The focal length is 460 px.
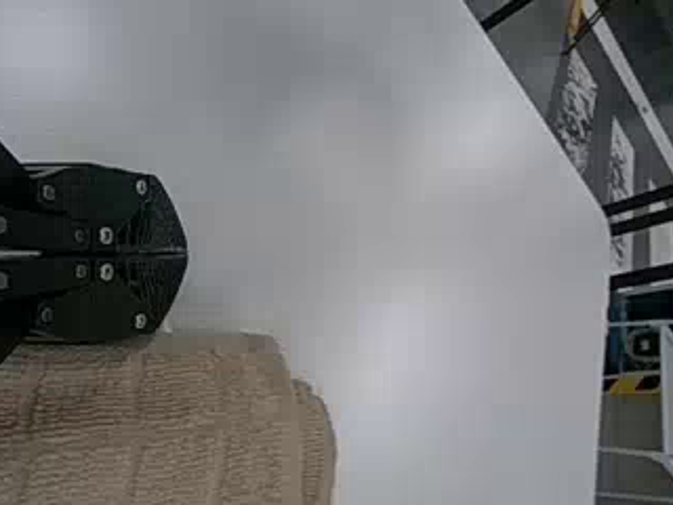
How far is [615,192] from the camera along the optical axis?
10.407 feet

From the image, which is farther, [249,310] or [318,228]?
[318,228]

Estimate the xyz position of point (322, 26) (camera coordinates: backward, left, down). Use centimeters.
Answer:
(-33.4, 1.0, -16.6)

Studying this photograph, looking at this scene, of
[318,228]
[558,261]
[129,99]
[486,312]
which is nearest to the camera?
[129,99]

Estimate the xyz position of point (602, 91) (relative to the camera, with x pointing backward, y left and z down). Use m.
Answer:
(-3.574, -2.110, -1.276)

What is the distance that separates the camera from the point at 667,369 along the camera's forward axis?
1.614m

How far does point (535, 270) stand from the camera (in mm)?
446

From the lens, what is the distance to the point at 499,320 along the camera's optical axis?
0.381 m

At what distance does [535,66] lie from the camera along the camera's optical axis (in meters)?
2.760

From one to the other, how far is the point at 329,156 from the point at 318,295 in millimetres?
95

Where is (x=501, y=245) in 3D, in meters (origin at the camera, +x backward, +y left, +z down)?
(-0.418, -0.152, -0.007)

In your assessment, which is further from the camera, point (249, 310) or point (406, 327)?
point (406, 327)

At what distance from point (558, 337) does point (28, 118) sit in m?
0.446

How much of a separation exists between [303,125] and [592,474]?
0.396 metres

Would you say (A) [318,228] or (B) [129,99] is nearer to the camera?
(B) [129,99]

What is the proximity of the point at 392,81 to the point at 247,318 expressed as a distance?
241 millimetres

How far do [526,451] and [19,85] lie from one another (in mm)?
399

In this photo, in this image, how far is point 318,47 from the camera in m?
0.326

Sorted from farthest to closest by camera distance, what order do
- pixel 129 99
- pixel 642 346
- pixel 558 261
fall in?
pixel 642 346 > pixel 558 261 > pixel 129 99

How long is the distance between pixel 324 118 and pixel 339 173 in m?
0.040

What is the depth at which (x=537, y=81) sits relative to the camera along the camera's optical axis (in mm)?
2717

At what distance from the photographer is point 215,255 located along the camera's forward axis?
23.3 cm

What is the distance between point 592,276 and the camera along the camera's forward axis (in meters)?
0.528
